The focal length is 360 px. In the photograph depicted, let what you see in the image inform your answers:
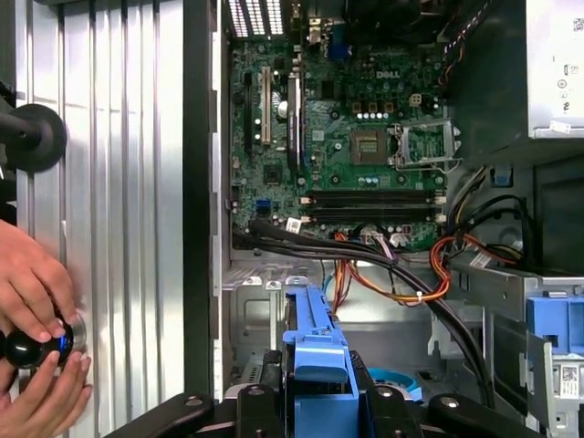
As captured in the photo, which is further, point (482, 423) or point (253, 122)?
point (253, 122)

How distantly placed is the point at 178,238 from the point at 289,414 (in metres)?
0.345

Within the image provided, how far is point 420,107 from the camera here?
410 millimetres

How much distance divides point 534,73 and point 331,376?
0.280 meters

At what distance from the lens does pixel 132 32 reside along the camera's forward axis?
17.25 inches

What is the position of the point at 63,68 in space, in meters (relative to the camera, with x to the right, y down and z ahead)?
(-0.282, -0.190, 0.440)

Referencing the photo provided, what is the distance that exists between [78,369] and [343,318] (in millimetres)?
316

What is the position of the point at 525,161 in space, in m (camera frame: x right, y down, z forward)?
(0.243, -0.064, 0.372)

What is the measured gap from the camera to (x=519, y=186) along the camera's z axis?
1.360 feet

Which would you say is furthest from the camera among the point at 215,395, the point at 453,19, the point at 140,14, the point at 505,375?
the point at 140,14

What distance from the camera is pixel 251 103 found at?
0.411 m

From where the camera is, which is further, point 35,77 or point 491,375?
point 35,77

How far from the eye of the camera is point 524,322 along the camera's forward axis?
0.871ft

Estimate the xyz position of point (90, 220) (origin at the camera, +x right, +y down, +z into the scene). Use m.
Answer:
(-0.246, -0.003, 0.438)

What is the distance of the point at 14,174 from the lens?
453mm

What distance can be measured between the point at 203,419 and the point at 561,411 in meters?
0.283

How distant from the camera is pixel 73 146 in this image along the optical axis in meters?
0.439

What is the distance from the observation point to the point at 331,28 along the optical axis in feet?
1.266

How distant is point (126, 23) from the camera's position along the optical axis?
1.439 feet

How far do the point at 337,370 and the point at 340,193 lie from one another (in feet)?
0.990

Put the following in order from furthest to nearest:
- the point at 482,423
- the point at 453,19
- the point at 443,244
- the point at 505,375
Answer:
the point at 443,244 > the point at 453,19 > the point at 505,375 > the point at 482,423

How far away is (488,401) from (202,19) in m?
0.369

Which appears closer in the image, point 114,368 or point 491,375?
point 491,375
